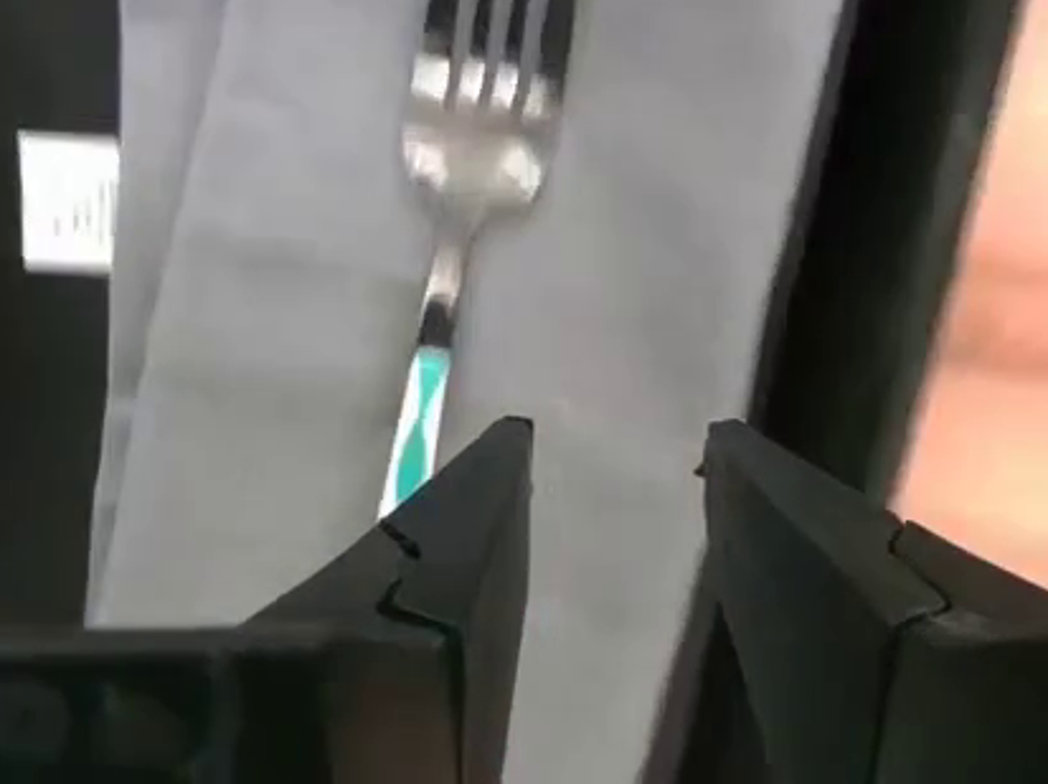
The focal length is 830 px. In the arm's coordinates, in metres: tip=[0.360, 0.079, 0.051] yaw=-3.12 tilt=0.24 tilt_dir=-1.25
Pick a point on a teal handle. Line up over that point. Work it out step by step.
Teal handle: pixel (417, 422)
Going straight down, the gripper lands at: (631, 390)
Gap right in the picture ≈ -0.041 m
Gap up in the picture ≈ -0.005 m
Picture right, in the arm's axes = (cos(yaw), sin(yaw)) = (cos(-3.12), sin(-3.12)) = (-1.000, -0.022)
Picture up, in the arm's axes = (-sin(yaw), cos(yaw)) = (0.022, -1.000)
Move = gap right × picture right + gap up × picture up = -0.041 × (-1.000, -0.022) + (-0.005) × (0.022, -1.000) = (0.041, 0.006) m
Goal = tip + move = (0.360, 0.079) + (0.041, 0.006) = (0.401, 0.085) m
Length of the move = √(0.041² + 0.006²) = 0.041 m
Lined up already (within 0.02 m)? 0.041 ≥ 0.02, so no
